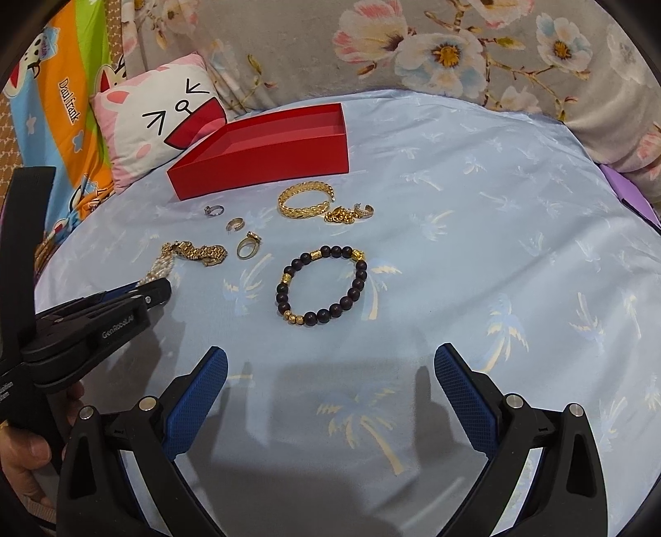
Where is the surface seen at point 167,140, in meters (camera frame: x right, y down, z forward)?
(-0.393, -0.330, 0.454)

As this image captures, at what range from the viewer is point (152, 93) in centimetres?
38.9

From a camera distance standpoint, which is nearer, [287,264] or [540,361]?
[540,361]

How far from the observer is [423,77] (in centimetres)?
44.0

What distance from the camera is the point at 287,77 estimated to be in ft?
1.664

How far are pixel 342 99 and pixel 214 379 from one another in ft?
2.066

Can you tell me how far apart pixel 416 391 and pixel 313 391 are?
54mm

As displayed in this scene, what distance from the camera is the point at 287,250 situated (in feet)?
0.667

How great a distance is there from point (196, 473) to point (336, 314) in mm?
128

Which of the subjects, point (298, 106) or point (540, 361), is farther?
point (298, 106)

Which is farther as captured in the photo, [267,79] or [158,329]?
[267,79]

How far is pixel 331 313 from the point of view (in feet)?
0.505

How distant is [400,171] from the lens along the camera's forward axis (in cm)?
28.2

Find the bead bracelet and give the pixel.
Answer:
(326, 285)

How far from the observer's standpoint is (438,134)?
363 millimetres

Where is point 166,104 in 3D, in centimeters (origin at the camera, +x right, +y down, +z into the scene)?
(-40.5, -42.5, 41.8)

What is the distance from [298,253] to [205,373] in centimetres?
12.8

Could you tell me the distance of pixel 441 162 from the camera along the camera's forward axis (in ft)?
0.959
